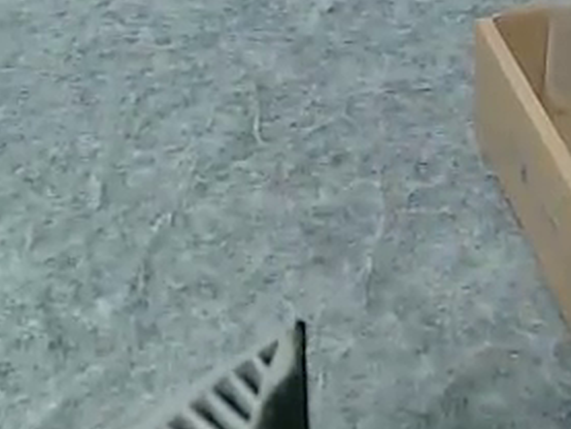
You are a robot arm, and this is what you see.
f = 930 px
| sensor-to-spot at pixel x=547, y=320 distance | 28.3 cm. |
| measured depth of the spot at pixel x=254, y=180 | 34.1 cm. |
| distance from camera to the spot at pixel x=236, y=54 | 38.3 cm. |
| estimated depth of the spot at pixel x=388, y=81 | 36.1 cm. |
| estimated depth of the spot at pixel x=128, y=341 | 30.6 cm. |
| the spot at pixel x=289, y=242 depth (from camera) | 32.0 cm. |
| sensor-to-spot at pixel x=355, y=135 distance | 34.6 cm. |
